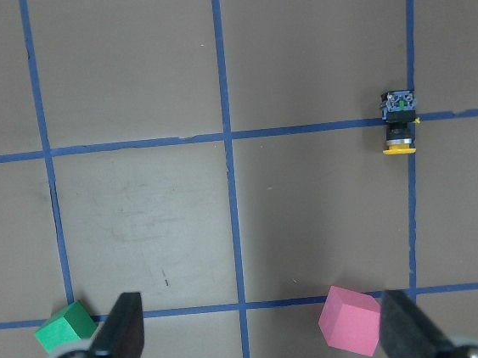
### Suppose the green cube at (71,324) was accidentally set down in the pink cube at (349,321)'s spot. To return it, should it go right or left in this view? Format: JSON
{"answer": "left"}

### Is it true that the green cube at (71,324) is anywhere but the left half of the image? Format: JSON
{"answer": "no"}

